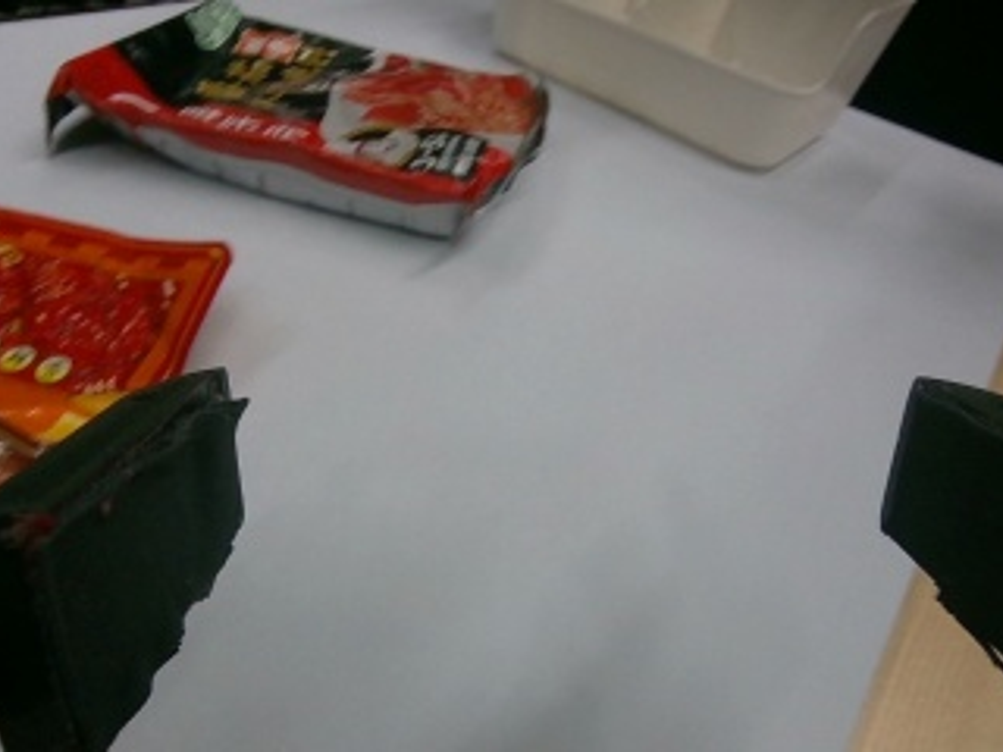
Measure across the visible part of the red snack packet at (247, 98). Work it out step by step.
True span ~ 19.2 cm
Endpoints: (76, 58), (524, 165)
Apparent span = sqrt((524 - 76)**2 + (165 - 58)**2) = 461 px
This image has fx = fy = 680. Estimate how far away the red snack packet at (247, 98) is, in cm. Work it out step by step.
Distance = focal length * true span / apparent span = 680 * 19.2 / 461 = 28.3 cm
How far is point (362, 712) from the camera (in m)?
0.150
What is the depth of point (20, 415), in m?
0.173
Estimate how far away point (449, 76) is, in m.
0.320
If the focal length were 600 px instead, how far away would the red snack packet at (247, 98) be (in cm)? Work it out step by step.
Distance = focal length * true span / apparent span = 600 * 19.2 / 461 = 25.0 cm
